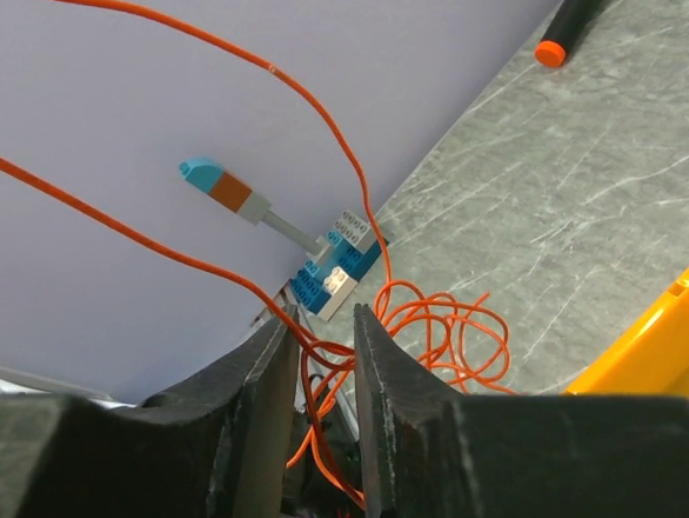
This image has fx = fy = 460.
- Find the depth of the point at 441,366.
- 436 millimetres
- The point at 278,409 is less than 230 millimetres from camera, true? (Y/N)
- Y
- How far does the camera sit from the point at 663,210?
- 367 millimetres
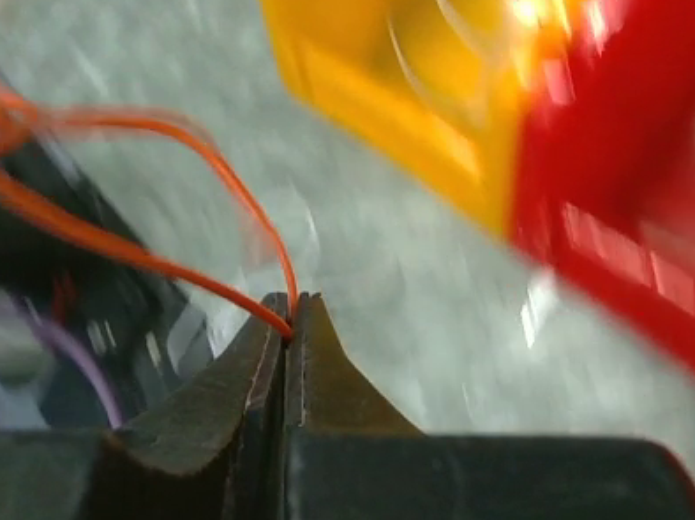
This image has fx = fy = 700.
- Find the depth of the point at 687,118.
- 229 millimetres
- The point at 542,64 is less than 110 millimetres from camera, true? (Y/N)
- N
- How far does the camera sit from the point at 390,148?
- 255 millimetres
